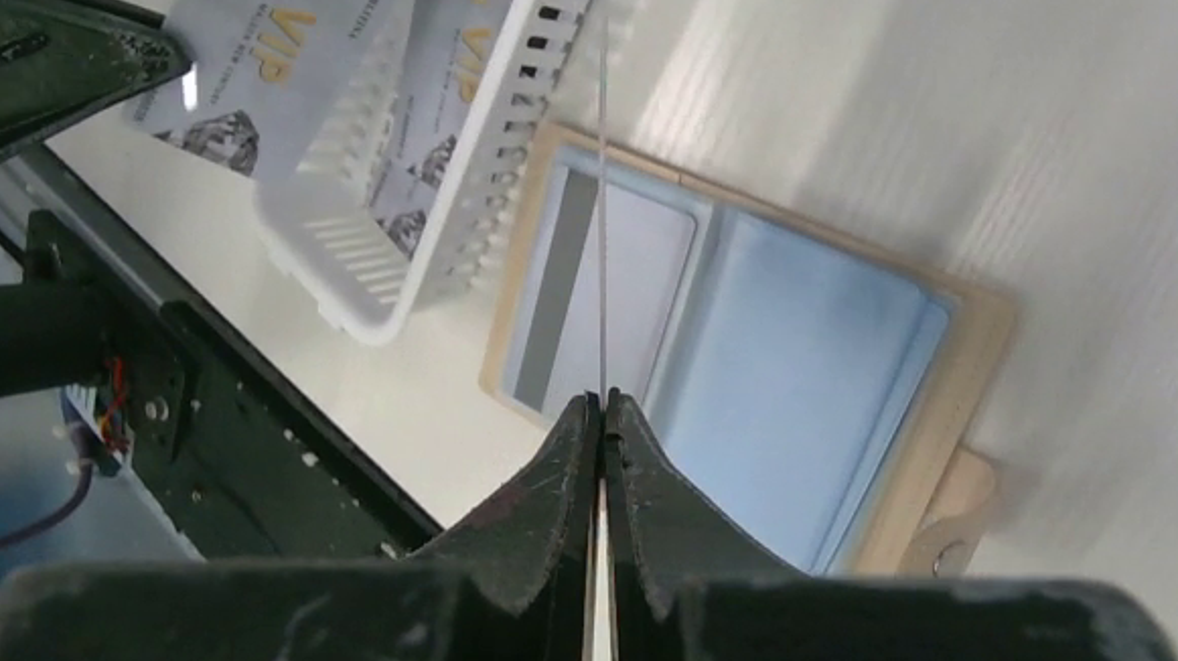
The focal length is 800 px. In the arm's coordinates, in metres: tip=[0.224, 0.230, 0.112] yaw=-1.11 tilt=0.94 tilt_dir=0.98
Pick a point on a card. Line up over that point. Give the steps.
Card: pixel (280, 13)
Going straight down, the gripper lands at: (791, 350)
Gap right in the image ≈ -0.146 m
Gap up in the image ≈ 0.100 m
Image right, in the arm's axes = (cos(yaw), sin(yaw)) = (cos(-1.11), sin(-1.11)) = (0.445, -0.896)
Image up, in the arm's axes = (-sin(yaw), cos(yaw)) = (0.896, 0.445)
Move = gap right × image right + gap up × image up = -0.146 × (0.445, -0.896) + 0.100 × (0.896, 0.445) = (0.025, 0.175) m
Target = tip + move = (0.224, 0.230) + (0.025, 0.175) = (0.249, 0.405) m
Length of the move = √(0.025² + 0.175²) = 0.177 m
Lined up to begin with (within 0.02 m)? 0.177 ≥ 0.02, so no
